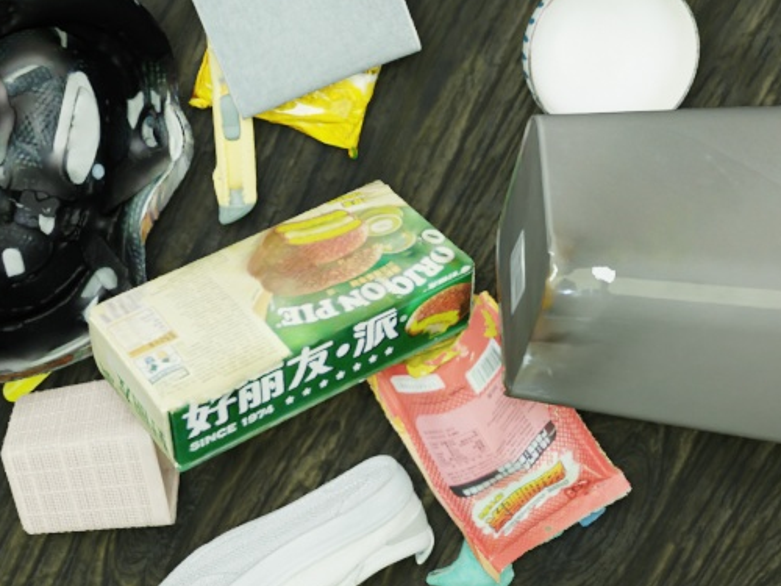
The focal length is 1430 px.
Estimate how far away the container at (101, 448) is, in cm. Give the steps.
Edge pixels: (4, 470), (178, 471)
Actual span: about 12.7 cm
Apparent span = sqrt((178 - 4)^2 + (471 - 470)^2) = 174 px
Distance = focal length * actual span / apparent span = 1430 * 12.7 / 174 = 104.4 cm
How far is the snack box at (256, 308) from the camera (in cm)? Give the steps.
Edge pixels: (123, 398), (446, 235)
Actual span: about 24.2 cm
Apparent span = sqrt((446 - 123)^2 + (398 - 235)^2) = 362 px
Distance = focal length * actual span / apparent span = 1430 * 24.2 / 362 = 95.6 cm
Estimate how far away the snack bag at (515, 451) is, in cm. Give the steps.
Edge pixels: (425, 350), (560, 534)
Actual span: about 16.7 cm
Apparent span = sqrt((560 - 425)^2 + (534 - 350)^2) = 228 px
Distance = focal length * actual span / apparent span = 1430 * 16.7 / 228 = 104.7 cm
